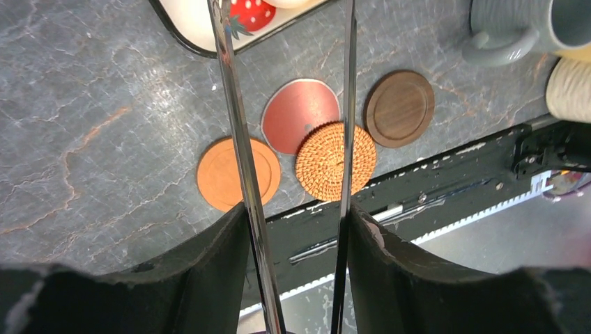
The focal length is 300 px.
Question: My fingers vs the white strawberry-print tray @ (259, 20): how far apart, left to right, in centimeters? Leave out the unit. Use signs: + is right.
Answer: -3.3

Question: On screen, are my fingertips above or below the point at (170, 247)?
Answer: Above.

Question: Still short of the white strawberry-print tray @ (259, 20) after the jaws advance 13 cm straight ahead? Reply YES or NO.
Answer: YES.

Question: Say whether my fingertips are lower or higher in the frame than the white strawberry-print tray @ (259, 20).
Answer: Lower.

